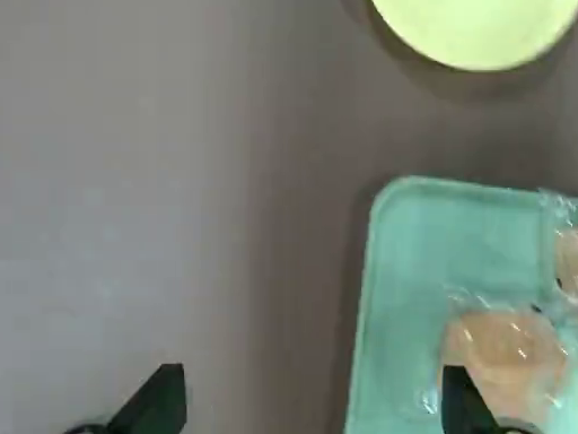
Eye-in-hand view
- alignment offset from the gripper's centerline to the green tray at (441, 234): right 0.086 m, then up 0.022 m
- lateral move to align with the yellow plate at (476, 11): right 0.114 m
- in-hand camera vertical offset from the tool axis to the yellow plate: up 0.198 m
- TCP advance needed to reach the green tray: 0.198 m
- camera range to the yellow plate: 0.346 m
